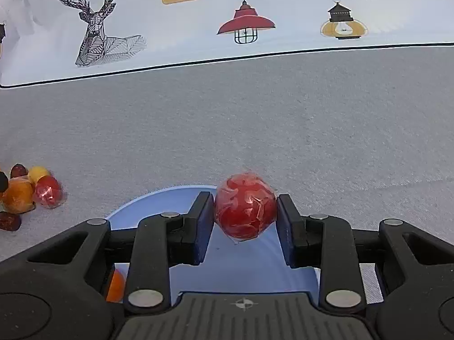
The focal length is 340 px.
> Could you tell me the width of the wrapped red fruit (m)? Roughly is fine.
0.03 m
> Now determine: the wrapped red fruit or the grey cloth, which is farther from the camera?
The grey cloth
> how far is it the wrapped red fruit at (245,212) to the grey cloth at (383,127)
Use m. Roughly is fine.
0.23 m
